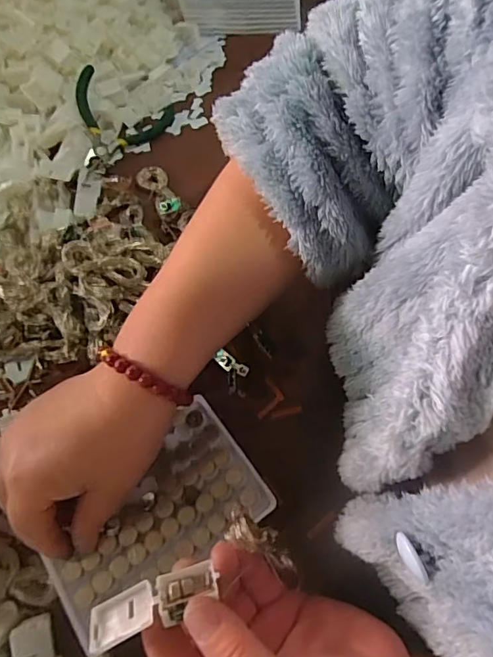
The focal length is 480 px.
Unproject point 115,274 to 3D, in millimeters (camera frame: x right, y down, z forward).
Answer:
(-94, -41, 370)

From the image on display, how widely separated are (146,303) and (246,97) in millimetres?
131

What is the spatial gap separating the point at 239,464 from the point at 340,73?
0.245 meters

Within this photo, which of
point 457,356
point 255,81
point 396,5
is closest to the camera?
point 457,356

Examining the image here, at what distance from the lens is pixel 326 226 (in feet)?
0.864

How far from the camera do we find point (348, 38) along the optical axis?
0.777ft

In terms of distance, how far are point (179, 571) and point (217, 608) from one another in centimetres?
2.6

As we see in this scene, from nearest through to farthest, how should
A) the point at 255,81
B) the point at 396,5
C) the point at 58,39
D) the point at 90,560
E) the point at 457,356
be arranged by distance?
the point at 457,356 → the point at 396,5 → the point at 255,81 → the point at 90,560 → the point at 58,39

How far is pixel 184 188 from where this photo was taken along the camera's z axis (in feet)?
1.464

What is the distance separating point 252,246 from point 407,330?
0.104 metres

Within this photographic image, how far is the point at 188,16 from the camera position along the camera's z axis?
0.526 meters

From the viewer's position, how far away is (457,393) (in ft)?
0.571

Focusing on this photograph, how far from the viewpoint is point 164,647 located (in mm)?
234

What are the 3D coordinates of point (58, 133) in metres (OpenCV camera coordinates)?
(-0.167, -0.181, 0.457)

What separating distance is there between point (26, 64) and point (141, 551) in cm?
45.6

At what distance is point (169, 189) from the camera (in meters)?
0.439

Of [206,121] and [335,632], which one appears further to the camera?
[206,121]

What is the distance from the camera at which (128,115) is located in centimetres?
49.1

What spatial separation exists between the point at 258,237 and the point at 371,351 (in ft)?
0.312

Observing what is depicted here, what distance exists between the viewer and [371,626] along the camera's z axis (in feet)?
0.772

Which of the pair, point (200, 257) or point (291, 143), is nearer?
point (291, 143)

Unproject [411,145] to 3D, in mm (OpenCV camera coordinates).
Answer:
(83, -92, 224)

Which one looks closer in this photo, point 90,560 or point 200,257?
point 200,257
